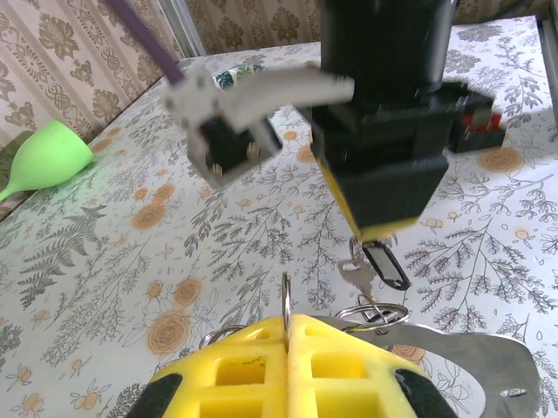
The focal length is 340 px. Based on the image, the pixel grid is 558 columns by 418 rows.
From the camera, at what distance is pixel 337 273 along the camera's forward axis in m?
0.299

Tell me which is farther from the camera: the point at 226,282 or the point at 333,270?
the point at 226,282

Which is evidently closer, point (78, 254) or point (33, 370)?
point (33, 370)

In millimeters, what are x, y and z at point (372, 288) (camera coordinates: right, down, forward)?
(75, 65, 280)

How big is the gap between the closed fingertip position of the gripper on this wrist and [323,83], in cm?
10.0

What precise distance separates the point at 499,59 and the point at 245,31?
536mm

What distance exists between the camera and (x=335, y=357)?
71 millimetres

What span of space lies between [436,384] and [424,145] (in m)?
0.172

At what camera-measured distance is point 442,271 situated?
27.4 cm

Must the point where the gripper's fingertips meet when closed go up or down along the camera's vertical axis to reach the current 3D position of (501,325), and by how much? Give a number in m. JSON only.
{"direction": "down", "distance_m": 0.047}

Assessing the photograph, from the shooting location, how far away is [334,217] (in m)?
0.345

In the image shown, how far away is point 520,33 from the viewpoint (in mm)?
495

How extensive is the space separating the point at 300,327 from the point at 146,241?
0.354 metres

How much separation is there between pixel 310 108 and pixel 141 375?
0.255 meters

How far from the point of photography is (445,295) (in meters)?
0.260

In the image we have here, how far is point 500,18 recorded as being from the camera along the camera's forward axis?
0.581 m

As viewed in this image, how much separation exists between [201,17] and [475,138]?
2.707ft

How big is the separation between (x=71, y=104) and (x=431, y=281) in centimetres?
65.6

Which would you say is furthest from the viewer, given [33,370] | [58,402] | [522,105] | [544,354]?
[522,105]

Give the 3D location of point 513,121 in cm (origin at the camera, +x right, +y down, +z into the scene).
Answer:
(25.6, -9.8, 37.2)

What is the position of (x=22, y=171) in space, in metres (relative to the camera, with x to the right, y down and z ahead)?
(-0.380, -0.056, 0.491)

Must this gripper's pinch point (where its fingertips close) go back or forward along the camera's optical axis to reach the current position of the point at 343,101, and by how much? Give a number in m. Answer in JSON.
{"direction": "forward", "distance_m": 0.051}

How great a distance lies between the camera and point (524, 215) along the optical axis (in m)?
0.290

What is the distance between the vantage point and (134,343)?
30.4 cm

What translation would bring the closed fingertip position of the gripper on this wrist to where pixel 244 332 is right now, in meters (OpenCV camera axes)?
(-0.011, -0.005, -0.013)

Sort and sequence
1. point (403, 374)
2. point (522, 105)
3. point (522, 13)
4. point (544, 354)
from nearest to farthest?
point (403, 374), point (544, 354), point (522, 105), point (522, 13)

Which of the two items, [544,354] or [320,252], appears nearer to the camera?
[544,354]
